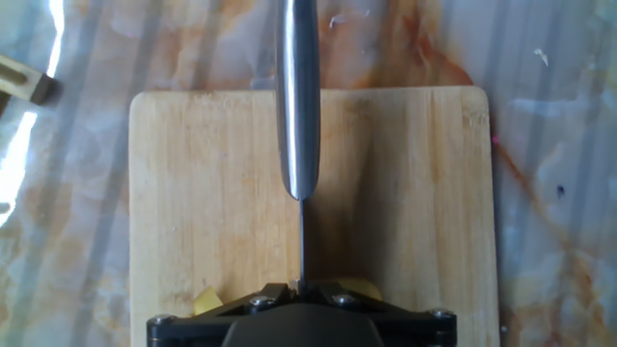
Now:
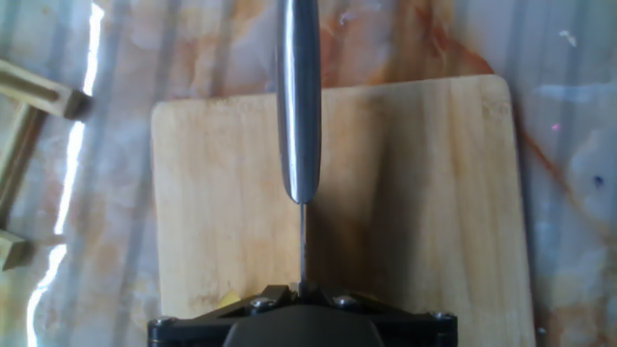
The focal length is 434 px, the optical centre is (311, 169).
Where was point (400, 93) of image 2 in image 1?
[385, 97]
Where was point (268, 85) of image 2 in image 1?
[254, 82]
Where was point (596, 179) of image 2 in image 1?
[559, 189]
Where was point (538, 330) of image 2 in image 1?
[501, 328]
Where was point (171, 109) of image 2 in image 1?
[152, 100]
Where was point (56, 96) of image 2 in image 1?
[24, 79]
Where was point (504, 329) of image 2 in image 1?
[474, 329]
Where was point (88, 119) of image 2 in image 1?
[56, 105]
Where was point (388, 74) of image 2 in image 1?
[373, 79]
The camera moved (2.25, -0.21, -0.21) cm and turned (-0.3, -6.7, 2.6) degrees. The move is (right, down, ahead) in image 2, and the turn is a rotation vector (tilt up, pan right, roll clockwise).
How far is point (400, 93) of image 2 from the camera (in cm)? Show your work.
Match in image 1: (385, 97)
Lens distortion: small
Corrected for the turn = (385, 97) rotated by (0.3, 6.7, -2.6) degrees = (435, 88)
Shift in x = 435 - 400 = 35 px
Pixels from centre = 435 - 311 = 124 px
Depth = (focal length * move right - pixels from centre * move ahead) / shift = (434 * 2.25 - 124 * (-0.21)) / 35 = (976.5 - (-26.04)) / 35 = 1002.54 / 35 = 28.6 cm
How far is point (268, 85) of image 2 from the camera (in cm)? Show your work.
Match in image 1: (254, 82)
Lens distortion: small
Corrected for the turn = (254, 82) rotated by (0.3, 6.7, -2.6) degrees = (301, 82)
Shift in x = 301 - 268 = 33 px
Pixels from centre = 301 - 311 = -10 px
Depth = (focal length * move right - pixels from centre * move ahead) / shift = (434 * 2.25 - (-10) * (-0.21)) / 33 = (976.5 - 2.1) / 33 = 974.4 / 33 = 29.5 cm
